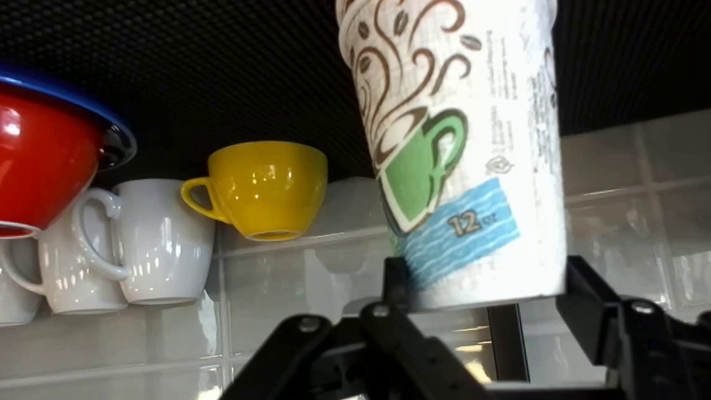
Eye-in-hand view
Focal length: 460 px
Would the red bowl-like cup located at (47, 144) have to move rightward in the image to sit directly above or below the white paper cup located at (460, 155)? yes
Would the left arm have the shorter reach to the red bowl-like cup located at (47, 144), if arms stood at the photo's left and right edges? yes
